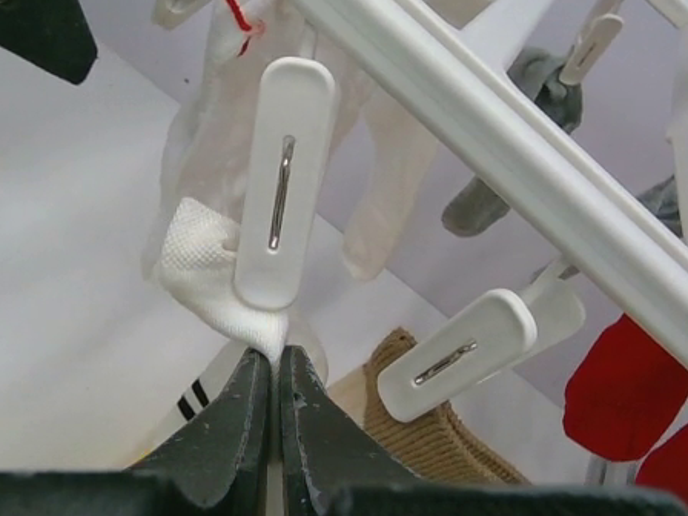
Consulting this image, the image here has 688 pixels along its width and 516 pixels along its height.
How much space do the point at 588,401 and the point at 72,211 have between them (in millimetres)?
522

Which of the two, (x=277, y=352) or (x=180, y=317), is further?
(x=180, y=317)

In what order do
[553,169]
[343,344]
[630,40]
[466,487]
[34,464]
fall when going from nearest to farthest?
[466,487]
[553,169]
[34,464]
[630,40]
[343,344]

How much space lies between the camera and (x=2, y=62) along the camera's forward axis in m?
0.713

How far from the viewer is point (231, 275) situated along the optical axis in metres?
0.142

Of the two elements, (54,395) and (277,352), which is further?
(54,395)

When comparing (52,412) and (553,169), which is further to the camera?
(52,412)

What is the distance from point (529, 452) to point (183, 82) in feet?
2.055

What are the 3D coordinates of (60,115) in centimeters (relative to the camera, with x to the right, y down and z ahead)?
(-33.9, -17.0, 69.4)

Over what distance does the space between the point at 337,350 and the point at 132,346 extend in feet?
0.702

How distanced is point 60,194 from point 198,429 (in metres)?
0.599

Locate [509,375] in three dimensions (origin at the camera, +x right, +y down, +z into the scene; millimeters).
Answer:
(197, 142, 737)

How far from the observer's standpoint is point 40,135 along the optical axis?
2.157 ft

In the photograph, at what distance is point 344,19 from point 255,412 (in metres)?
0.075

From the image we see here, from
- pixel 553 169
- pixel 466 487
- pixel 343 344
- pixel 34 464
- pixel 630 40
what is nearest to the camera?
pixel 466 487

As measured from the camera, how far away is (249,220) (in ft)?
0.437

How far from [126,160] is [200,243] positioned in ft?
1.963

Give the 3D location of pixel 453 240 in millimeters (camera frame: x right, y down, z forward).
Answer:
(126, -20, 712)

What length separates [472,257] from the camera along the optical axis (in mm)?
711

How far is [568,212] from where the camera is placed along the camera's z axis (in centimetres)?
12.0

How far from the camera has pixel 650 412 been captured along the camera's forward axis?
48.6 centimetres

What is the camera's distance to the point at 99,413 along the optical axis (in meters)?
0.476

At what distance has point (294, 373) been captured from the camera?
4.71 inches
